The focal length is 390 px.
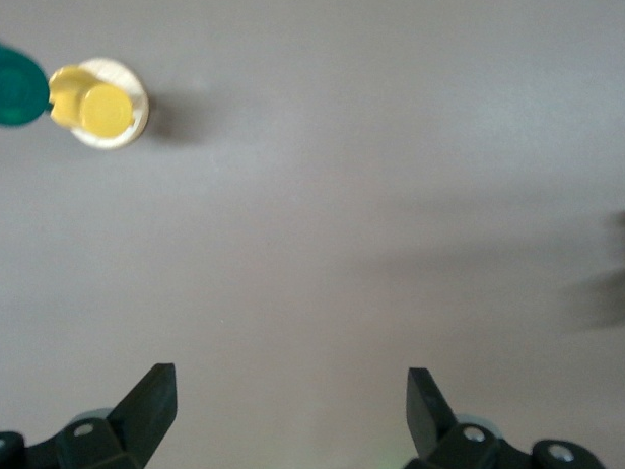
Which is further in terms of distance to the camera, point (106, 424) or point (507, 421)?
point (507, 421)

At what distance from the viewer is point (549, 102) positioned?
0.58 meters

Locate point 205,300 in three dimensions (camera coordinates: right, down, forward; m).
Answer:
(-0.178, 0.111, 0.655)

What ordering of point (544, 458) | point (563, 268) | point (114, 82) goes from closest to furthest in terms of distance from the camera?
point (544, 458) < point (114, 82) < point (563, 268)

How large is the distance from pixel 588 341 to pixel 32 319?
94.3 cm

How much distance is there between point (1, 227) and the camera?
25.39 inches

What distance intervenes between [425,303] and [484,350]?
0.437 ft

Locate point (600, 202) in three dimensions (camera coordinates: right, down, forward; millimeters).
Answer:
(451, -50, 606)

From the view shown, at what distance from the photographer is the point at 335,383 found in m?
0.67

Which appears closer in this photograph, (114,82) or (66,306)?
(114,82)

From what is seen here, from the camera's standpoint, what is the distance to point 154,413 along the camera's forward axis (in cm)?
13.2

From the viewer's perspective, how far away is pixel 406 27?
0.57m

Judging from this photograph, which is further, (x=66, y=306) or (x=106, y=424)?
(x=66, y=306)

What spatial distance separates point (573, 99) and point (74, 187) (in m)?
0.79

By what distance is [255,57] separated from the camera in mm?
589

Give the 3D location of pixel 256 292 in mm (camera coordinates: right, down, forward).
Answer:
(-93, 97, 650)

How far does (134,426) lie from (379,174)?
0.54 m

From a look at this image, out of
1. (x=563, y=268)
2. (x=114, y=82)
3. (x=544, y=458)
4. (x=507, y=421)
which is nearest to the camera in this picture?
(x=544, y=458)

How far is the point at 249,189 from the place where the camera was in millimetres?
622

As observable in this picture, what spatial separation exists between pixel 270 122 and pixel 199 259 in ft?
0.81

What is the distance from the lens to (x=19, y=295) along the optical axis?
0.66m

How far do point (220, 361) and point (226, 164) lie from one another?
0.33 metres

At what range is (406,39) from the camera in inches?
22.74
